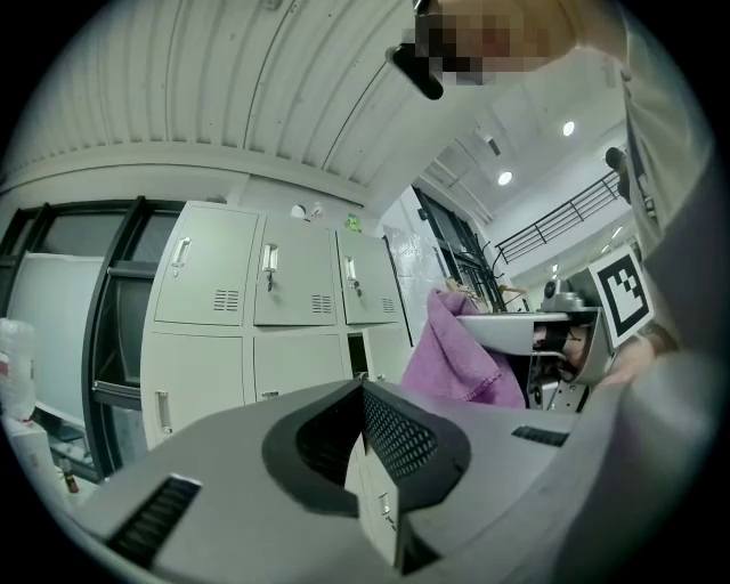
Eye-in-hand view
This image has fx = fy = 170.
Input: In three-dimensional space, how far apart are the surface at (373,168) and the cloth seen at (456,359) (meters)?
Output: 1.82m
Input: Which sits in front relative to the camera, the surface at (384,260) or the cloth seen at (456,359)?
Output: the cloth seen at (456,359)
Input: Ranking the surface at (373,168) and the surface at (488,364) by distance from the camera, which comes out farther?
Output: the surface at (373,168)
Input: Tell me the distance from the viewpoint to the surface at (384,170). Use meters.
Output: 1.40m
